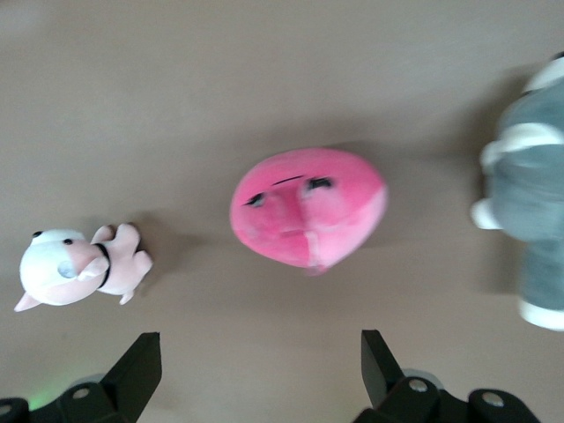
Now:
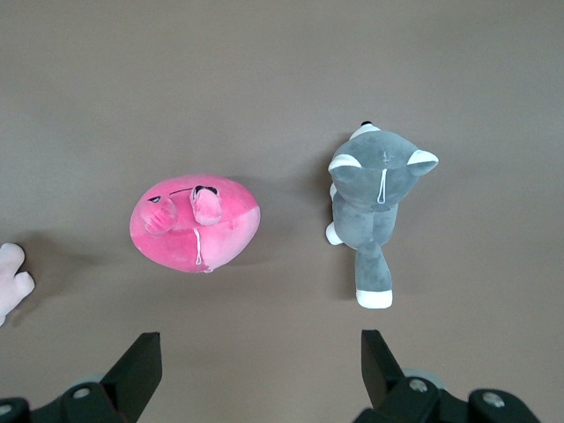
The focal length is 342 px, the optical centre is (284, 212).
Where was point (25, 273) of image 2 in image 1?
[143, 252]
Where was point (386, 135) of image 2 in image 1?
out of view
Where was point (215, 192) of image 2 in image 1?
[330, 187]
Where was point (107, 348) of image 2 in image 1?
[224, 322]
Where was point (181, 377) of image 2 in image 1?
[297, 356]
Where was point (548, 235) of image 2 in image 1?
out of view
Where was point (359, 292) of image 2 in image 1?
[526, 305]
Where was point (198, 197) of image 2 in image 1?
[310, 199]
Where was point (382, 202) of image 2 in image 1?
out of view
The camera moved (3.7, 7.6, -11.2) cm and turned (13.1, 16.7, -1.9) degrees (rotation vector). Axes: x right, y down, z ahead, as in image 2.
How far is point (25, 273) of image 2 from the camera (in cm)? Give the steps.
In image 1: (143, 252)
Lens distortion: small
Corrected for the turn = (143, 252) rotated by (-13.1, -16.7, 1.9) degrees = (-12, 344)
Shift in y = 344 - 273 = 71 px
Pixels from centre = 344 - 212 = 132 px
Depth = (focal length * move down - pixels from centre * move ahead) / shift = (342 * 7.6 - 132 * (-11.2)) / 71 = (2599.2 - (-1478.4)) / 71 = 4077.6 / 71 = 57.4 cm
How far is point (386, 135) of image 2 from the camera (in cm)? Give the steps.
In image 1: out of view, so can't triangulate
Estimated depth ~ 45.1 cm
